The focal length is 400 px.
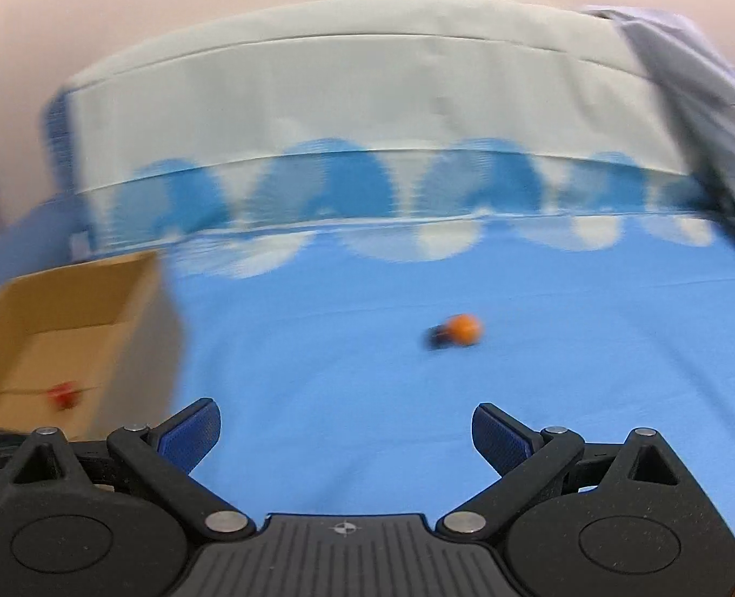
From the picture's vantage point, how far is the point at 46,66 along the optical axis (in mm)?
643

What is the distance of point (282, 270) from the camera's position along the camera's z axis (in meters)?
0.635

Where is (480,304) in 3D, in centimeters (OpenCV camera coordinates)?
(15.5, 0.8, 53.9)

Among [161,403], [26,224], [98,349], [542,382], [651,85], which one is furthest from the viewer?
[651,85]

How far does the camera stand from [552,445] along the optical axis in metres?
0.082

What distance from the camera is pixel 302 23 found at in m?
0.597

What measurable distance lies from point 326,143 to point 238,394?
467 millimetres

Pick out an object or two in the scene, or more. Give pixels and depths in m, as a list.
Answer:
- box (79, 293): 0.471 m

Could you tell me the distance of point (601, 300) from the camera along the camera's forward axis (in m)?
0.527

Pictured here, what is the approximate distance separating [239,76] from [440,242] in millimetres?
467

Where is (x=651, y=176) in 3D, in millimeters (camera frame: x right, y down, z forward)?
(655, -283, 730)

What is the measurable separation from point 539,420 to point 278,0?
884mm

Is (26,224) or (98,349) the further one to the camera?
(26,224)

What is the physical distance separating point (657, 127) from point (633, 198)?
185 millimetres

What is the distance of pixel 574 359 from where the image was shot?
0.439 metres

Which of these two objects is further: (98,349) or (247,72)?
(247,72)

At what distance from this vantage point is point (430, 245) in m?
0.674

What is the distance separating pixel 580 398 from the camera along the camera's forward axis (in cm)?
39.0
